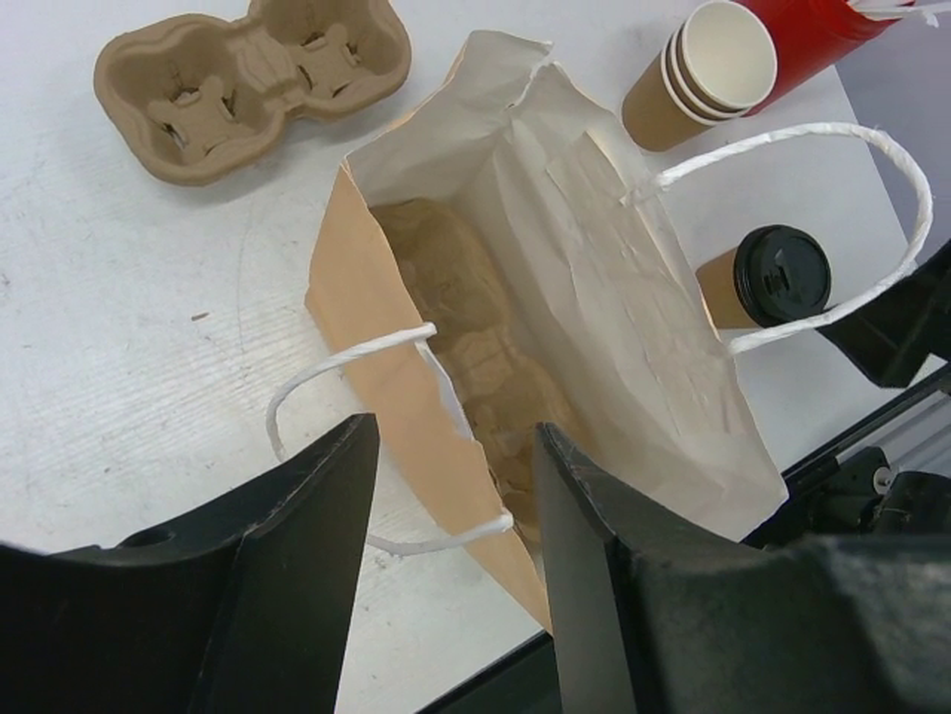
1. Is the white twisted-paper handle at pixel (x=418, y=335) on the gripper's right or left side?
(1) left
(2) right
(1) left
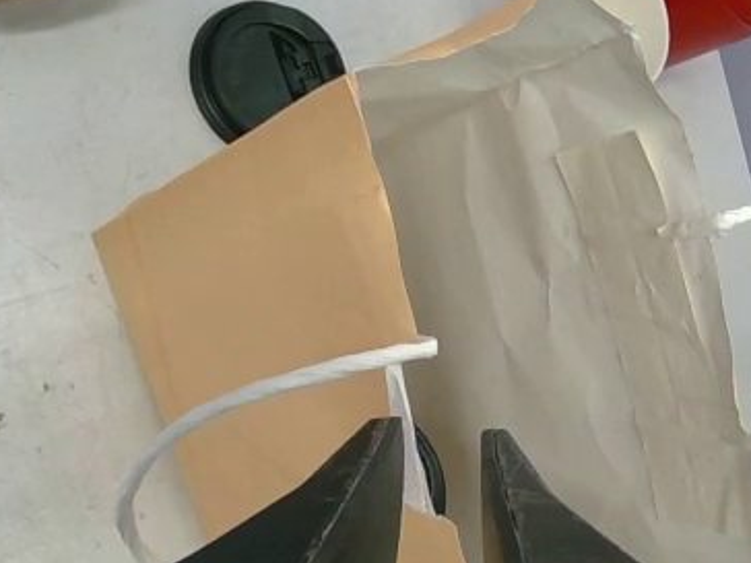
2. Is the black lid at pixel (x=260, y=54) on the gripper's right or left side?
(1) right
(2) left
(2) left
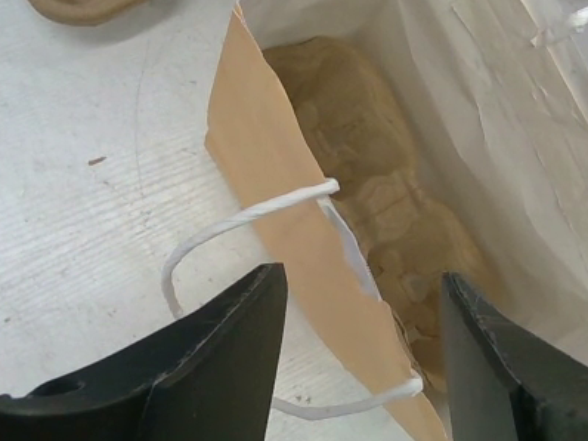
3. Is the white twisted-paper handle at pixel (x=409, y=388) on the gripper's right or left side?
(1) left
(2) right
(2) right
